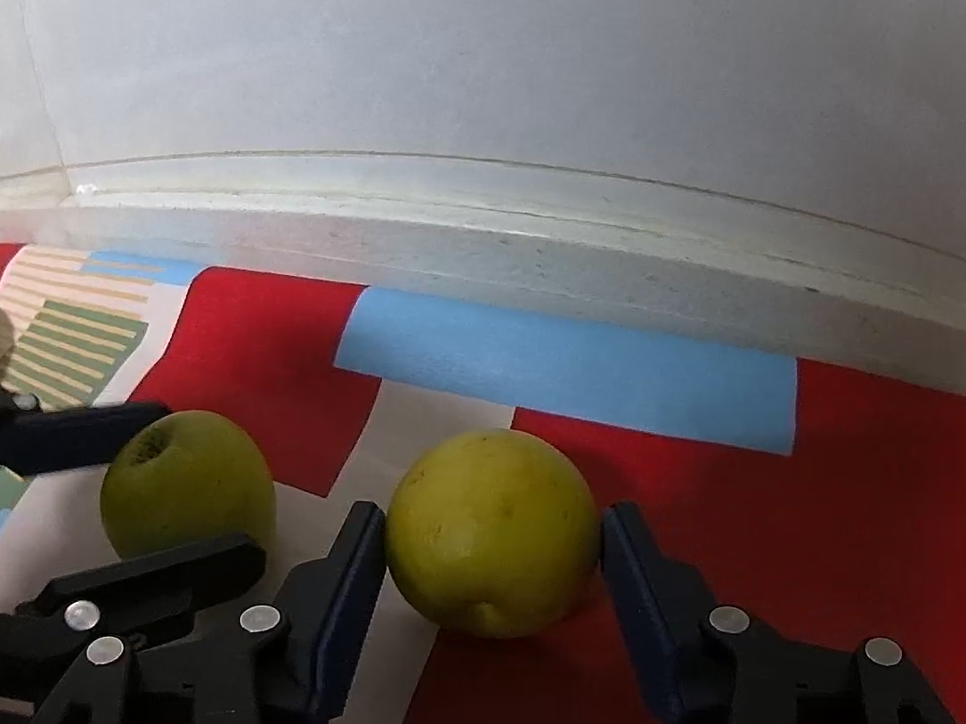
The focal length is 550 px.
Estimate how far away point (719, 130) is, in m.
0.151
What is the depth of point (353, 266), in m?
0.209
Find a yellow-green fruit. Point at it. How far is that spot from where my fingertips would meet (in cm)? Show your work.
Where the fingertips would meet: pixel (497, 517), depth ≈ 12.9 cm
Yellow-green fruit: pixel (492, 526), depth ≈ 10.1 cm
Ahead = object depth − fingertip depth = 10.1 − 12.9 = -2.8 cm
Right of the fingertips ≈ -0.1 cm
Down from the fingertips ≈ -0.6 cm
Distance = √(ahead² + right² + down²) = √((-2.8)² + (-0.1)² + (-0.6)²) = 2.9 cm
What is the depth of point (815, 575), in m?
0.125
